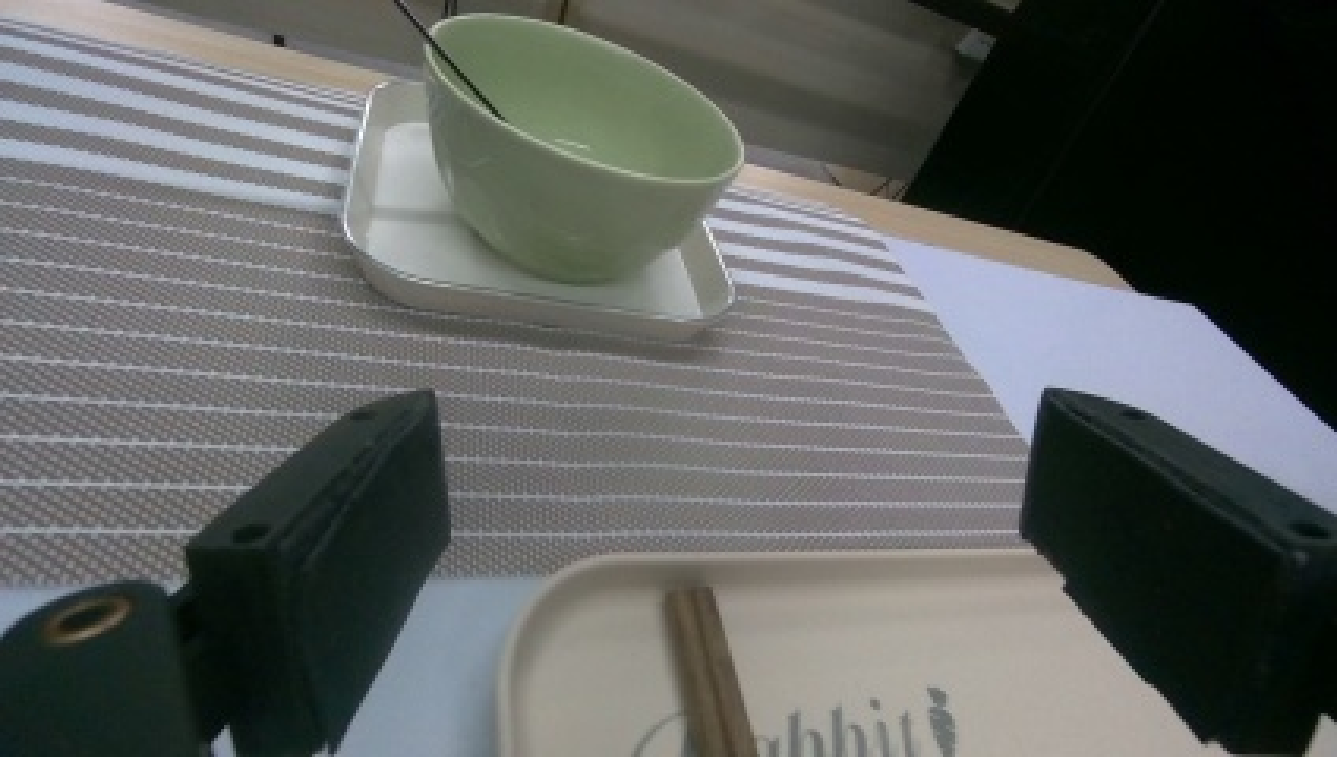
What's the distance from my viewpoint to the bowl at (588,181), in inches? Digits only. 8.5
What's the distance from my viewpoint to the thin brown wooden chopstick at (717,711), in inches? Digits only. 6.6
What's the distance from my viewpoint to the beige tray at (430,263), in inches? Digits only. 10.0
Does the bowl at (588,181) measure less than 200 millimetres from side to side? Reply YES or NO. YES
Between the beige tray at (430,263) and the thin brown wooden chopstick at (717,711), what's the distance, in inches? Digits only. 7.1
